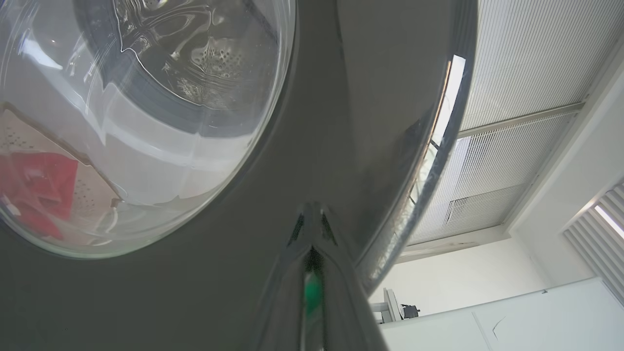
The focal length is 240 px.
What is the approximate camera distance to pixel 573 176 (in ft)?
6.217

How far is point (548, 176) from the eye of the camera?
2.120 meters

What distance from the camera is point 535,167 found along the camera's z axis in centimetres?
216.4

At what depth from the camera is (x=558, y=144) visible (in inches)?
77.84

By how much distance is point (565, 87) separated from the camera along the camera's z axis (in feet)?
5.348

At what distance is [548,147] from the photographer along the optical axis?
2.003m

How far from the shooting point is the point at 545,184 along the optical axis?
216.3cm

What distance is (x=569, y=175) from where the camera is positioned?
1934 mm

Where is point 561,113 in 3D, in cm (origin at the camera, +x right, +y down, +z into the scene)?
(193.5, -57.9, 175.9)

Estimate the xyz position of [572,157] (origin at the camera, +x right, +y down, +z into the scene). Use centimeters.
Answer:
(216.1, -24.9, 187.8)

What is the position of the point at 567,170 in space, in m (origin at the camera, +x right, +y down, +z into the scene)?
(2.179, -0.143, 1.942)

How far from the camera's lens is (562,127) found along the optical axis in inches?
73.45
